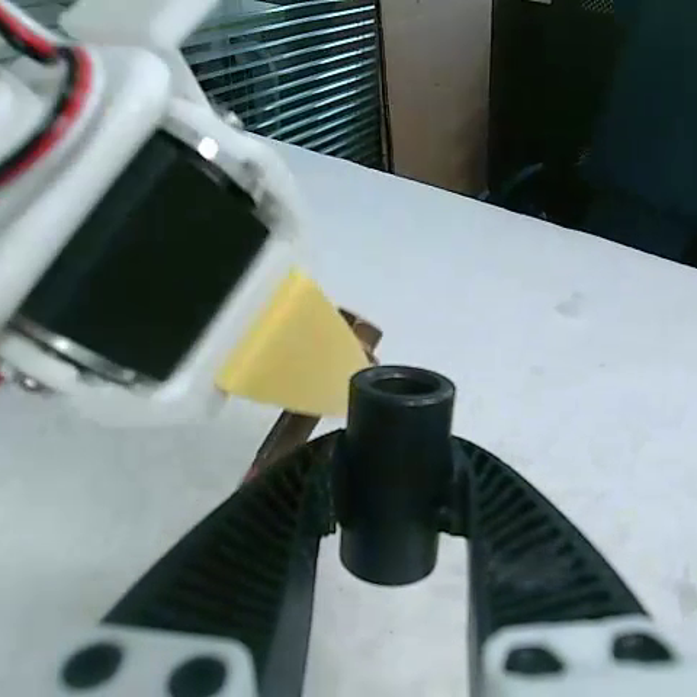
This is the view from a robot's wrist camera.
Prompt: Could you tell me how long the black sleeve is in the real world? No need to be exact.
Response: 4 centimetres

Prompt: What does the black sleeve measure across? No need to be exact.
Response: 2 centimetres

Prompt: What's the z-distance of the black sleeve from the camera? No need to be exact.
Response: 11 centimetres

